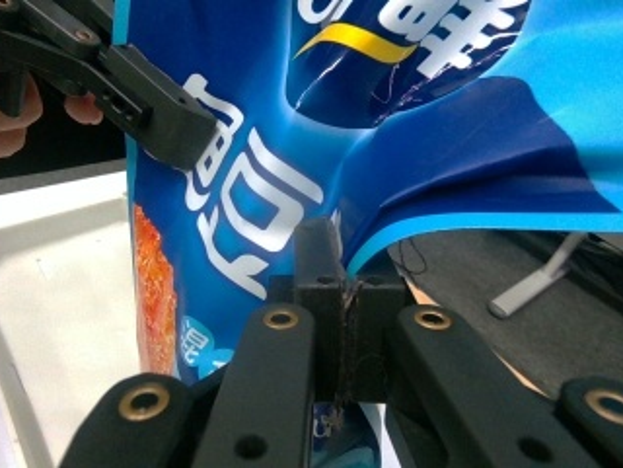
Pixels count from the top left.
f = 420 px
### What is the direct line distance between the surface at 55,275 and the surface at 450,219? A rough figure will do.
Roughly 17 inches.

### I want the one farther from the camera, the surface at 254,254 or the surface at 283,285.
The surface at 254,254.

### Please estimate how far the surface at 213,125 lies from the surface at 493,287. A rough figure will do.
Roughly 64 inches.

### Guess how far the surface at 493,287 is from the lens. A rough figure will do.
Roughly 62 inches.

